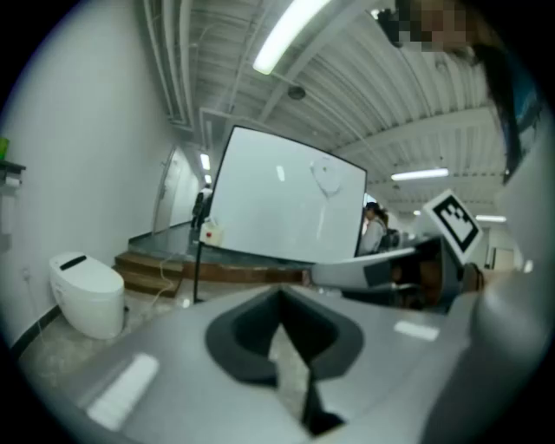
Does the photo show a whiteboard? Yes
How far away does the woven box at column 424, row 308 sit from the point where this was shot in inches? Can't see any woven box
